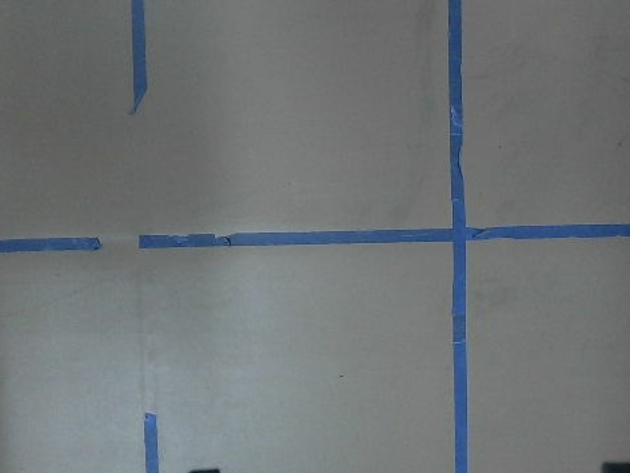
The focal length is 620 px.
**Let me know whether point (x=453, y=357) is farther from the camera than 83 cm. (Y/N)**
N.

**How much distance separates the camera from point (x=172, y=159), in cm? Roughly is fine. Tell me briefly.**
Relative to the camera, point (x=172, y=159) sits at a depth of 49 cm.

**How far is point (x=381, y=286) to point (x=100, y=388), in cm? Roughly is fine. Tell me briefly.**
Measured in 3D, the distance from point (x=381, y=286) to point (x=100, y=388) is 24 cm.

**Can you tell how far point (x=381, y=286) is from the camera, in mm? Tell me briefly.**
From where the picture was taken, point (x=381, y=286) is about 480 mm away.

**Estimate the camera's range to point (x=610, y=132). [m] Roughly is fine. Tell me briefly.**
From where the picture was taken, point (x=610, y=132) is about 0.46 m away.

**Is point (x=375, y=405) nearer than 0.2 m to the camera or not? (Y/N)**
N.

